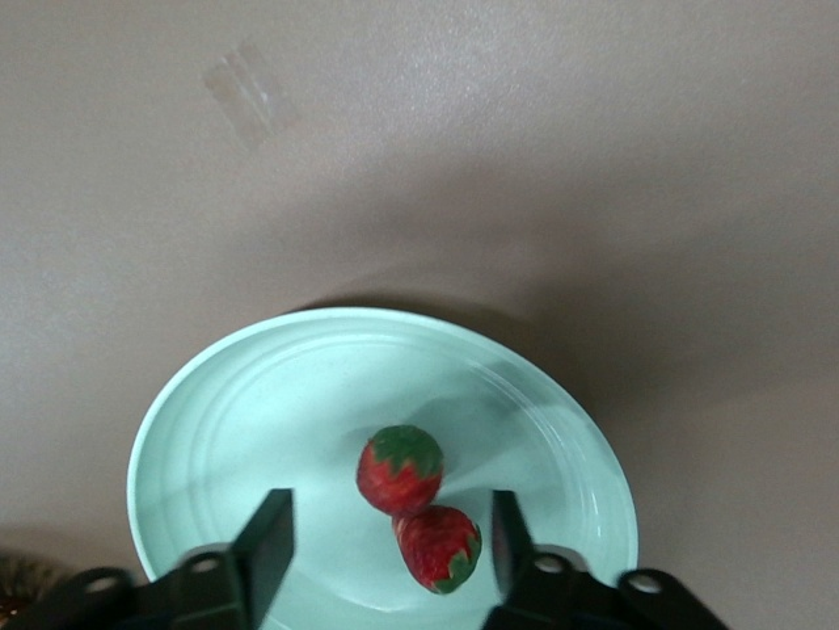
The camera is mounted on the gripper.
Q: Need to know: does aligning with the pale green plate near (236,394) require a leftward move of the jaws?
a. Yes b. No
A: a
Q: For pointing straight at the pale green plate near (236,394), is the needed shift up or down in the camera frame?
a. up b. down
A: a
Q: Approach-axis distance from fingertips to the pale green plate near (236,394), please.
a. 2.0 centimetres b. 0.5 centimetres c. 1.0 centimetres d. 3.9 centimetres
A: d
